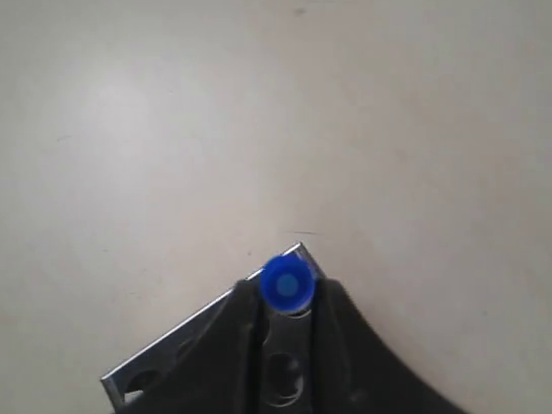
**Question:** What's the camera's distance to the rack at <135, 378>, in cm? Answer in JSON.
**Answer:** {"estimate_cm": 23.0}

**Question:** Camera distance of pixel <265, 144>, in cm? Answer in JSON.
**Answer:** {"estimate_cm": 35.3}

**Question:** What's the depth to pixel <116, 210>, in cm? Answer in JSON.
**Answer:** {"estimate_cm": 34.9}

